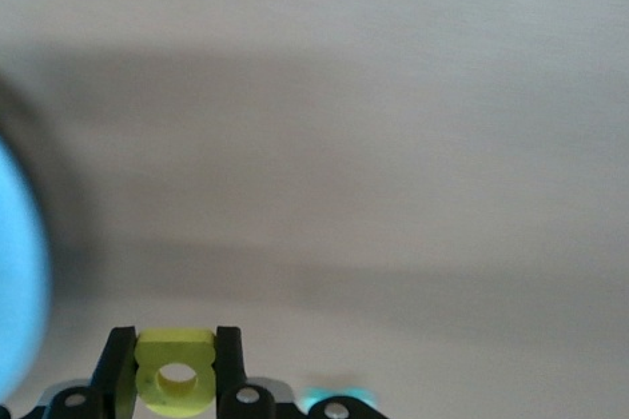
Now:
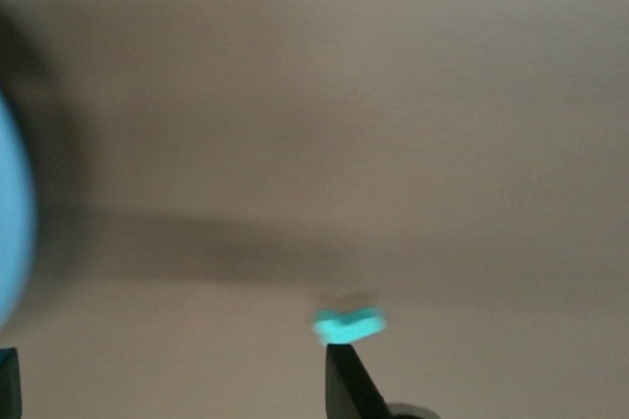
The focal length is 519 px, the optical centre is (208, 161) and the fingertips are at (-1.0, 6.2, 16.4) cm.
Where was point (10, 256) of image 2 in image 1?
[23, 322]
